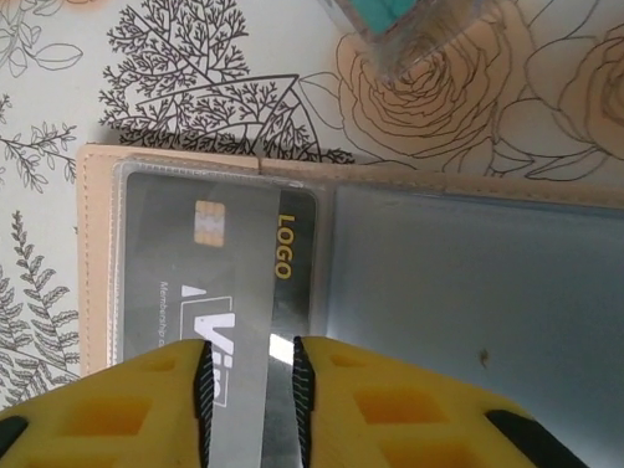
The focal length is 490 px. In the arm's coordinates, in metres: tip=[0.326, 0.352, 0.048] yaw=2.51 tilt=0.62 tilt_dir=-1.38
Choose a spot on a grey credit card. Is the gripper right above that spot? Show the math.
Grey credit card: pixel (206, 263)
Going straight down, the gripper lands at: (296, 324)
Offset right in the picture ≈ -0.024 m
Offset up in the picture ≈ 0.012 m
Picture right, in the arm's axes = (cos(yaw), sin(yaw)) = (cos(2.51), sin(2.51)) = (-0.807, 0.590)
Picture up, in the arm's axes = (-sin(yaw), cos(yaw)) = (-0.590, -0.807)
Move = offset right * picture right + offset up * picture up = -0.024 * (-0.807, 0.590) + 0.012 * (-0.590, -0.807) = (0.012, -0.024) m
New position = tip + move = (0.326, 0.352) + (0.012, -0.024) = (0.338, 0.328) m
Length of the move = sqrt(0.012^2 + (-0.024)^2) = 0.027 m
Lined up (within 0.02 m)? 0.027 >= 0.02, so no
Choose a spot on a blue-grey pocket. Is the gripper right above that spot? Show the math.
Blue-grey pocket: pixel (468, 299)
Going straight down, the gripper lands at: (296, 324)
Offset right in the picture ≈ 0.037 m
Offset up in the picture ≈ 0.010 m
Picture right, in the arm's axes = (cos(yaw), sin(yaw)) = (cos(2.51), sin(2.51)) = (-0.807, 0.590)
Picture up, in the arm's axes = (-sin(yaw), cos(yaw)) = (-0.590, -0.807)
Move = offset right * picture right + offset up * picture up = 0.037 * (-0.807, 0.590) + 0.010 * (-0.590, -0.807) = (-0.036, 0.014) m
New position = tip + move = (0.326, 0.352) + (-0.036, 0.014) = (0.290, 0.366) m
Length of the move = sqrt((-0.036)^2 + 0.014^2) = 0.039 m
Lined up (within 0.02 m)? 0.039 >= 0.02, so no
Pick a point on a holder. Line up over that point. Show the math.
Holder: pixel (101, 250)
Going straight down, the gripper lands at: (296, 324)
Offset right in the picture ≈ -0.068 m
Offset up in the picture ≈ 0.011 m
Picture right, in the arm's axes = (cos(yaw), sin(yaw)) = (cos(2.51), sin(2.51)) = (-0.807, 0.590)
Picture up, in the arm's axes = (-sin(yaw), cos(yaw)) = (-0.590, -0.807)
Move = offset right * picture right + offset up * picture up = -0.068 * (-0.807, 0.590) + 0.011 * (-0.590, -0.807) = (0.048, -0.049) m
New position = tip + move = (0.326, 0.352) + (0.048, -0.049) = (0.374, 0.303) m
Length of the move = sqrt(0.048^2 + (-0.049)^2) = 0.069 m
Lined up before moving (within 0.02 m)? 0.069 >= 0.02, so no
